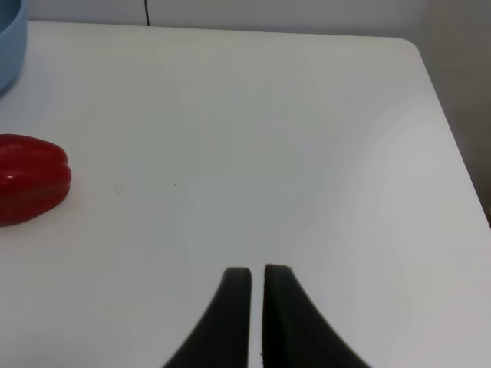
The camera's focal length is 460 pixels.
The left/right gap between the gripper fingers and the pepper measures 180 millimeters to the left.
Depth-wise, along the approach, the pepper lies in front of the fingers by 271 millimeters.
